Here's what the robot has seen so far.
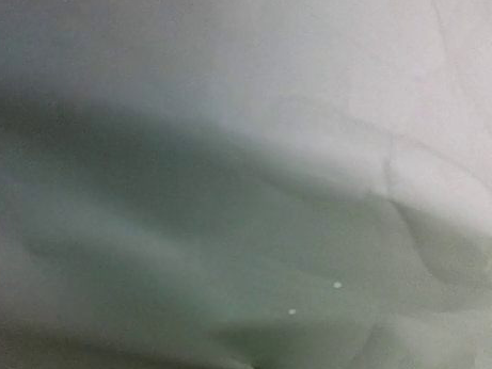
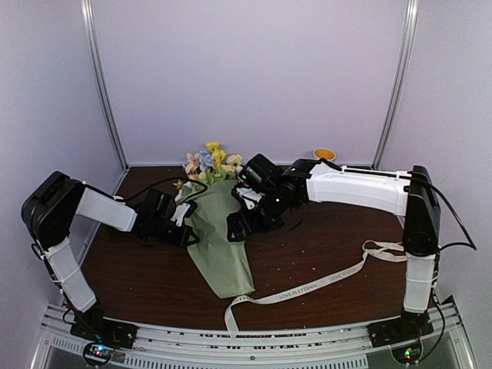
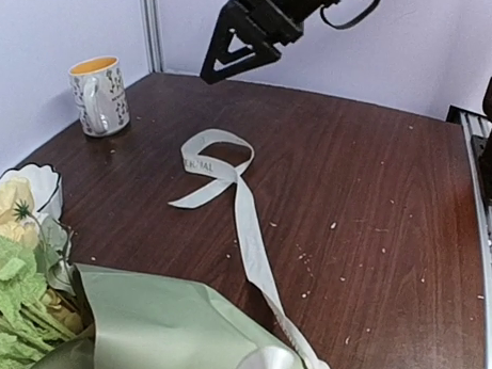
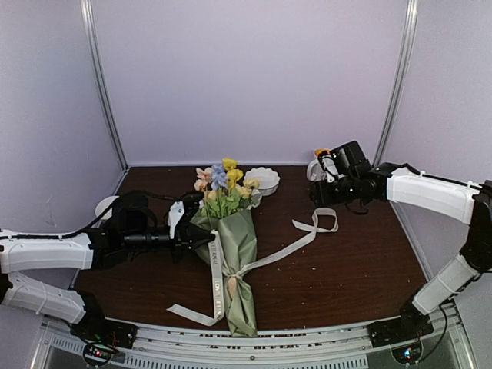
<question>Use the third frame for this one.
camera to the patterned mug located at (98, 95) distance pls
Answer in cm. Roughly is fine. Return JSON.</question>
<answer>{"value_cm": 53}</answer>
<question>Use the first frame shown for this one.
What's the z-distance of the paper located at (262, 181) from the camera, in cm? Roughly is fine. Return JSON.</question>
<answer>{"value_cm": 6}</answer>
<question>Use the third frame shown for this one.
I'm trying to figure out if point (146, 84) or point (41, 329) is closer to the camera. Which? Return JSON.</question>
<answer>{"value": "point (41, 329)"}</answer>
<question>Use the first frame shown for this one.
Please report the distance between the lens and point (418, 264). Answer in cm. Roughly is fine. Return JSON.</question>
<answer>{"value_cm": 7}</answer>
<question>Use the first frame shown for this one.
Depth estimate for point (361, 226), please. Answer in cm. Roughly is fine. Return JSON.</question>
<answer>{"value_cm": 6}</answer>
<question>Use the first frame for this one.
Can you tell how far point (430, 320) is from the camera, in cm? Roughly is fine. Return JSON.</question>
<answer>{"value_cm": 8}</answer>
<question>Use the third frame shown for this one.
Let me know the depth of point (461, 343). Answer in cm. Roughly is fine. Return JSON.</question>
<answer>{"value_cm": 27}</answer>
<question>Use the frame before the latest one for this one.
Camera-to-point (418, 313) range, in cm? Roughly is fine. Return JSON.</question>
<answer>{"value_cm": 30}</answer>
